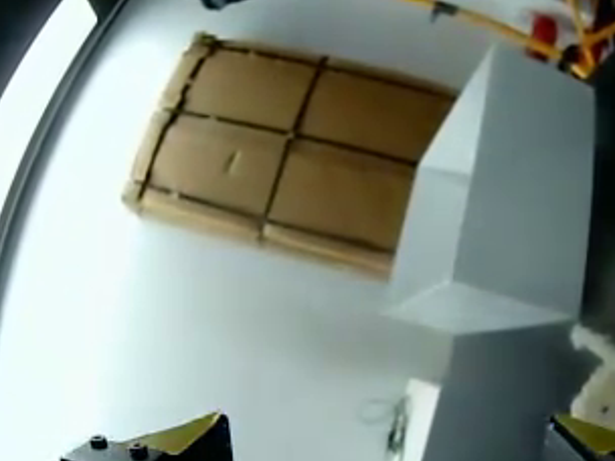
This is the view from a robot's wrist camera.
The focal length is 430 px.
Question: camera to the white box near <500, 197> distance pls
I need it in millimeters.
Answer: approx. 376 mm

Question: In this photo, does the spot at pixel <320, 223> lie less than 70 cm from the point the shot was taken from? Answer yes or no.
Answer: no

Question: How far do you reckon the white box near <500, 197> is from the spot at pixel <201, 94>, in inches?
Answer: approx. 60.4 in

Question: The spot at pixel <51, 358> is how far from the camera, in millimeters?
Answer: approx. 1528 mm

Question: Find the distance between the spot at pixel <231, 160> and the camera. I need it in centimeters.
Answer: approx. 158.6 cm

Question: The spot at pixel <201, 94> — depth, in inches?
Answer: approx. 65.9 in

